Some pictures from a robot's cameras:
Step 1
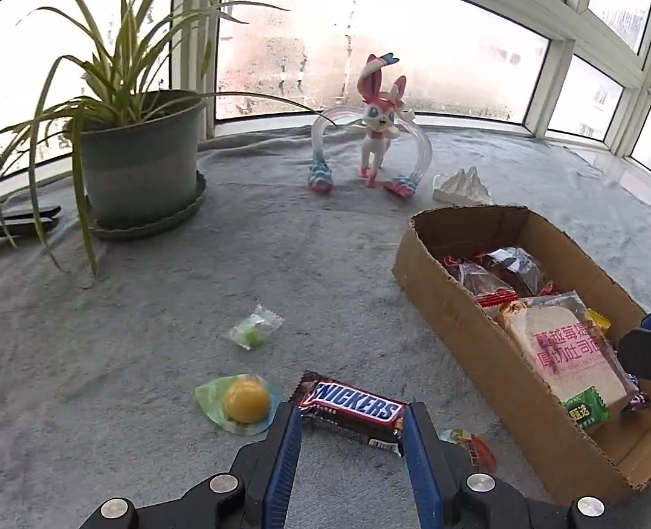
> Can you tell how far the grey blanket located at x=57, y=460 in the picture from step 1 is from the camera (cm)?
16.3 centimetres
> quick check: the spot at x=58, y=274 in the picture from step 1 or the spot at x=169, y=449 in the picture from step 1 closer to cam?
the spot at x=169, y=449 in the picture from step 1
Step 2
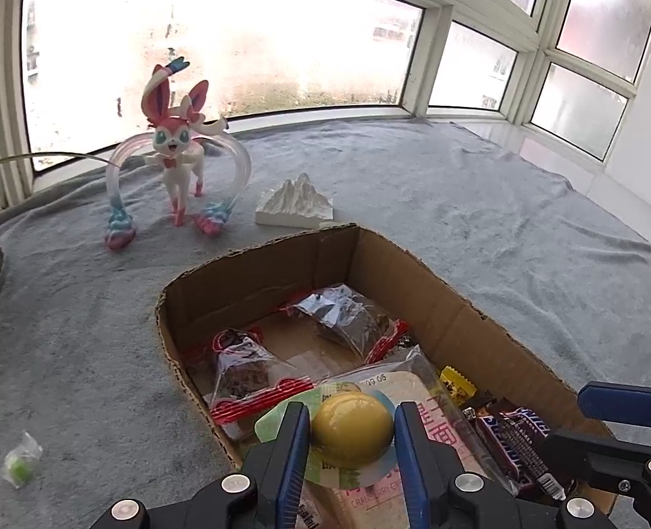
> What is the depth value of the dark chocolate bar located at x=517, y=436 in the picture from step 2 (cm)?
17.6 centimetres
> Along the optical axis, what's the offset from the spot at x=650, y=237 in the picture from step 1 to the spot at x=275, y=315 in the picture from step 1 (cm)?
-27.8 centimetres
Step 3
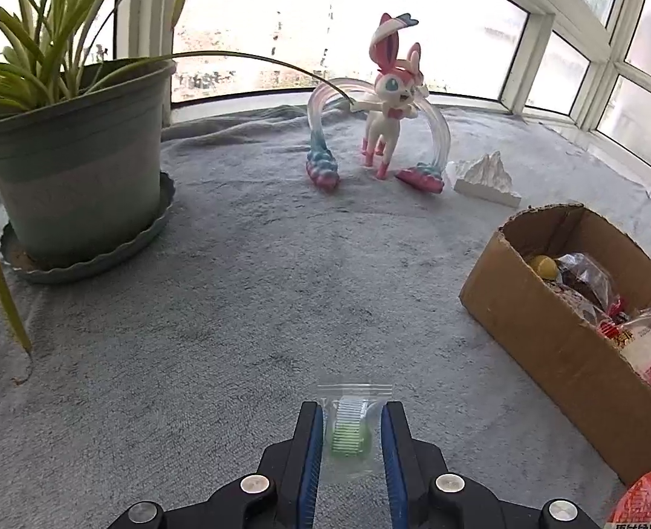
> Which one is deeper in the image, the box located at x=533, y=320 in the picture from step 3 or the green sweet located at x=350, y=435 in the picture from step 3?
the box
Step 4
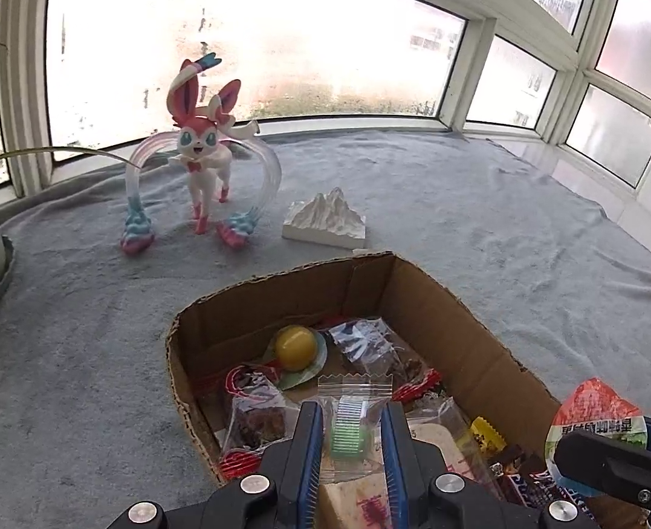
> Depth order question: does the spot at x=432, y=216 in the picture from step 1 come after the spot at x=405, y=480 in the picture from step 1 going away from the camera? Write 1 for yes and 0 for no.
1
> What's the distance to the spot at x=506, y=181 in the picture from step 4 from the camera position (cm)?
66.4 centimetres
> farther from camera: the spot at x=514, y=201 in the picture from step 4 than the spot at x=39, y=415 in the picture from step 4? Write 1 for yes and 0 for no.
1
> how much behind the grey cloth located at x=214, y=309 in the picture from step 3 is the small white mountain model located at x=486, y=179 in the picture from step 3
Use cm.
17.3 centimetres
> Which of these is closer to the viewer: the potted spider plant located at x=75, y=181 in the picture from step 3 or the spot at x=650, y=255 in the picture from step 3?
the potted spider plant located at x=75, y=181 in the picture from step 3
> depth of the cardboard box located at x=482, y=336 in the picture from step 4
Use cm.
21.6 centimetres
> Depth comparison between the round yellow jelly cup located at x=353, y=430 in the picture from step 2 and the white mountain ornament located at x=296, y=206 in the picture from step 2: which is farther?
the white mountain ornament
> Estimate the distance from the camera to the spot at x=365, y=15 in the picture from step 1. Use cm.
54.6 centimetres
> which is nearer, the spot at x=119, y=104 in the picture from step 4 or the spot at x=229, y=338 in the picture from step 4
the spot at x=229, y=338 in the picture from step 4
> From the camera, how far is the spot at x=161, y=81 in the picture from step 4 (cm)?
45.1 centimetres
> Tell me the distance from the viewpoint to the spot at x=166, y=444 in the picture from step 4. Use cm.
18.7 centimetres
